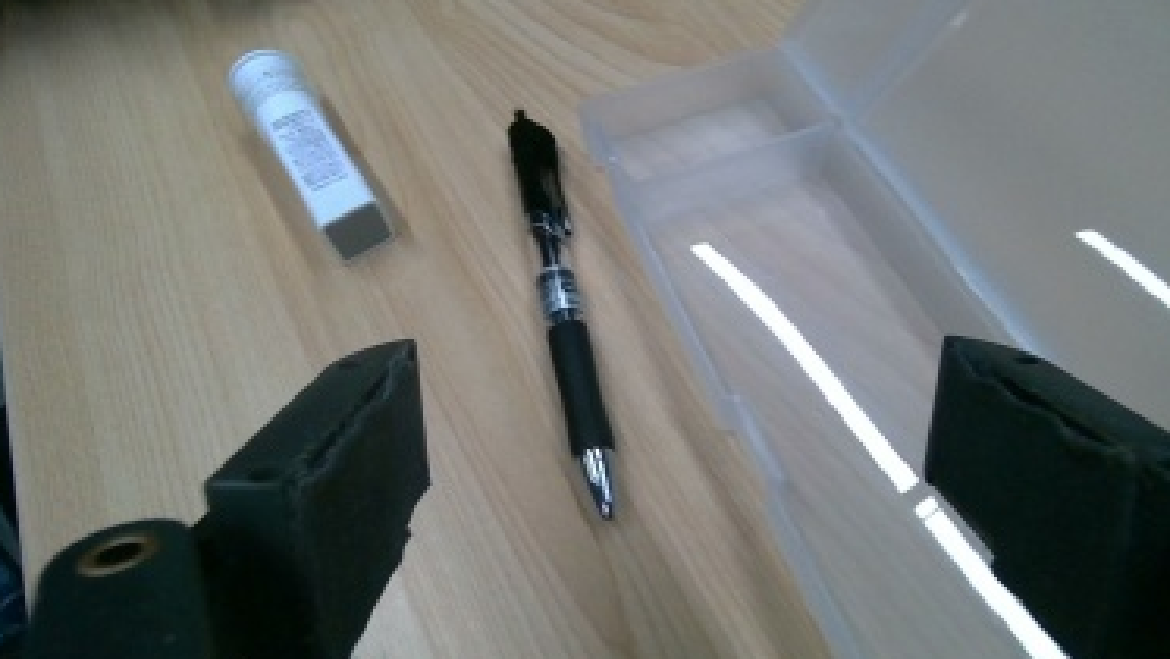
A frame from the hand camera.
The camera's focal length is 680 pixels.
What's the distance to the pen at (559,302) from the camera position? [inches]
Depth: 8 inches.
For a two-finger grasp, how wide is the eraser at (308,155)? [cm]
Somewhere near 2 centimeters.
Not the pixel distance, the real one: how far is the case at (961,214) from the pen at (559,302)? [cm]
Just about 12 centimeters.
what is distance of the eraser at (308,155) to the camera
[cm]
Roughly 22 centimeters.
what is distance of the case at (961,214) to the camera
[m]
Close to 0.20 meters.
